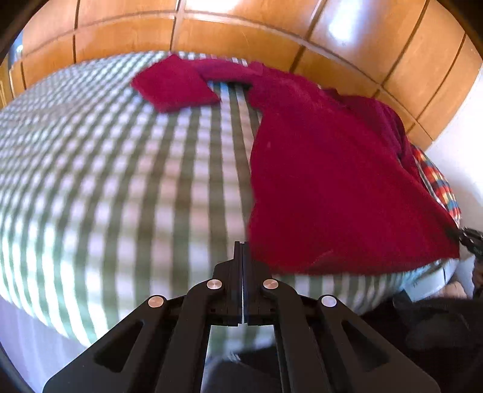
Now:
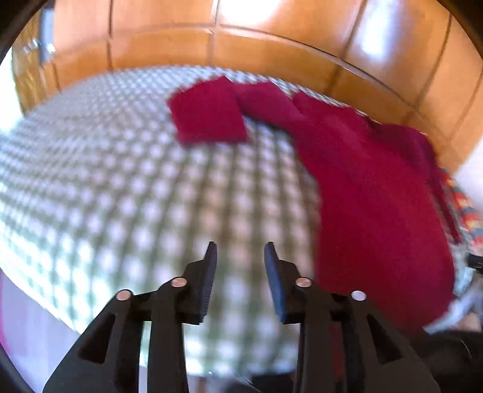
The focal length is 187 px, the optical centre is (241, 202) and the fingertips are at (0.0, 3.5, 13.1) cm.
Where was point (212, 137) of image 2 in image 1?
[175, 105]
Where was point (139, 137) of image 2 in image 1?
[100, 120]
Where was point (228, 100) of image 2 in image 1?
[189, 70]
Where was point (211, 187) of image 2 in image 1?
[171, 153]
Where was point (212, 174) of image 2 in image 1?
[172, 143]
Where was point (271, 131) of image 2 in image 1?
[231, 92]
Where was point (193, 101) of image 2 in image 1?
[155, 76]
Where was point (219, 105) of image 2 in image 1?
[181, 75]
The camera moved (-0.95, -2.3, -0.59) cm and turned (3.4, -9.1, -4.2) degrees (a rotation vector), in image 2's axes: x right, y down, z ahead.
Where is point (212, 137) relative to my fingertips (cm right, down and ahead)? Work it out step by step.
Same point in image 1: (175, 105)
Lens distortion: too large to triangulate
Estimated depth ≈ 23.7 cm
Right of the camera ≈ -4.0 cm
Down from the camera ≈ -8.6 cm
From the fingertips = (right, down, depth) - fingertips = (-4.0, -8.6, 23.7) - (0.0, 3.5, 13.1) = (-4.0, -12.1, 10.6) cm
Is that point where the fingertips would close? no
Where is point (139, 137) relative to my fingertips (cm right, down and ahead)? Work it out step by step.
Same point in image 1: (100, 120)
Lens distortion: too large to triangulate
Estimated depth ≈ 22.9 cm
Right of the camera ≈ -14.8 cm
Down from the camera ≈ -9.3 cm
From the fingertips = (right, down, depth) - fingertips = (-14.8, -9.3, 22.9) - (0.0, 3.5, 13.1) = (-14.8, -12.8, 9.8) cm
Is that point where the fingertips would close? no
